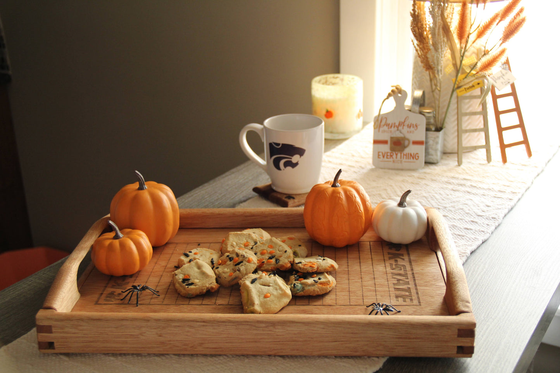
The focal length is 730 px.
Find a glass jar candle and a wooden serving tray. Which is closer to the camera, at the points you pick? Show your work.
Glass jar candle: at (338, 103), depth ≈ 134.6 cm
Wooden serving tray: at (288, 329), depth ≈ 76.3 cm
Depths: 76.3 < 134.6
Answer: wooden serving tray
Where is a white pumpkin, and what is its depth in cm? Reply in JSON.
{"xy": [400, 219], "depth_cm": 90.6}
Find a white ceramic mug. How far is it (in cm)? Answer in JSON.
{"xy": [288, 150], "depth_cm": 108.6}
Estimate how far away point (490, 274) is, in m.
0.907
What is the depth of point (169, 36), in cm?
170.2
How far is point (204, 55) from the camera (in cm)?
170.6
